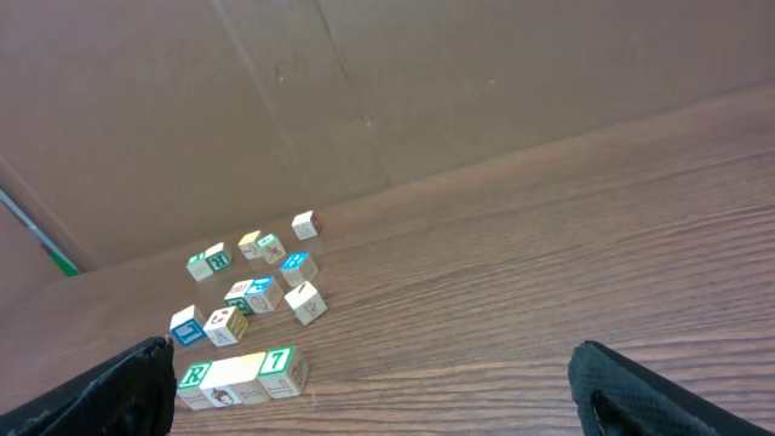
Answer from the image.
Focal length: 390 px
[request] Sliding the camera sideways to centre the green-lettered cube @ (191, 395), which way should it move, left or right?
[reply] left
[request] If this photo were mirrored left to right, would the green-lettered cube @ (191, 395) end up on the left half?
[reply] no
